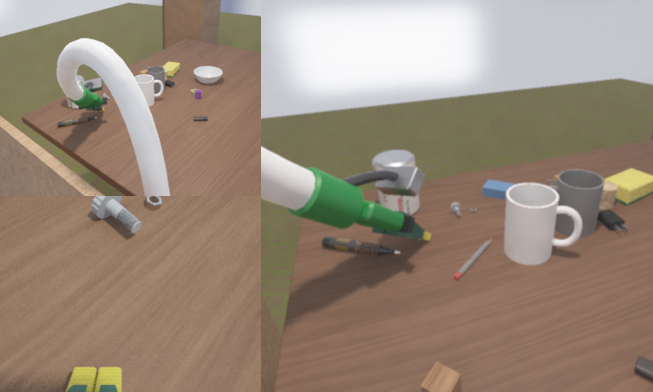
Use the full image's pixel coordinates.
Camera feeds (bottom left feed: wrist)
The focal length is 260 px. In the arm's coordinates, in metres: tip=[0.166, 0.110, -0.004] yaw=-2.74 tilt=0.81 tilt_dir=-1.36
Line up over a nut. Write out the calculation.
Nut: at (153, 200)
Going straight down, the gripper lands at: (96, 385)
Error right in the picture ≈ 0.030 m
Error up in the picture ≈ 0.115 m
Picture right, in the arm's axes = (cos(yaw), sin(yaw)) = (cos(-2.74), sin(-2.74)) = (-0.920, -0.391)
Picture up, in the arm's axes = (-sin(yaw), cos(yaw)) = (0.391, -0.920)
Move = error right × picture right + error up × picture up = 0.030 × (-0.920, -0.391) + 0.115 × (0.391, -0.920) = (0.017, -0.118) m
Target = tip + move = (0.166, 0.110) + (0.017, -0.118) = (0.183, -0.008) m
Length of the move = √(0.017² + (-0.118)²) = 0.119 m
Already lined up (within 0.02 m)? 0.119 ≥ 0.02, so no
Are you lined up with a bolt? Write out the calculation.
Bolt: at (111, 205)
Going straight down, the gripper lands at: (96, 385)
Error right in the picture ≈ 0.002 m
Error up in the picture ≈ 0.092 m
Picture right, in the arm's axes = (cos(yaw), sin(yaw)) = (cos(-2.74), sin(-2.74)) = (-0.920, -0.391)
Picture up, in the arm's axes = (-sin(yaw), cos(yaw)) = (0.391, -0.920)
Move = error right × picture right + error up × picture up = 0.002 × (-0.920, -0.391) + 0.092 × (0.391, -0.920) = (0.034, -0.085) m
Target = tip + move = (0.166, 0.110) + (0.034, -0.085) = (0.200, 0.025) m
Length of the move = √(0.034² + (-0.085)²) = 0.092 m
Lined up (within 0.02 m)? 0.092 ≥ 0.02, so no
